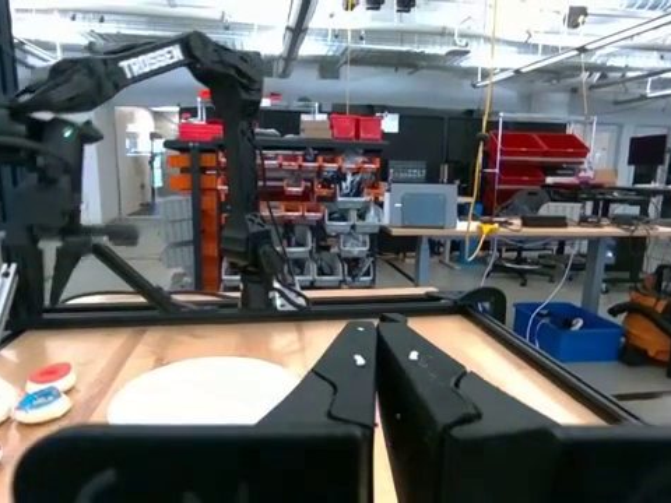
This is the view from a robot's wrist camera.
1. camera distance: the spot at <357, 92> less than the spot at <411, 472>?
no
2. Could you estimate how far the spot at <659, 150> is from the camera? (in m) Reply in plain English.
The spot at <659, 150> sits about 3.63 m away.
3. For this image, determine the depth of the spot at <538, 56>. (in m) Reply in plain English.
The depth is 4.85 m.
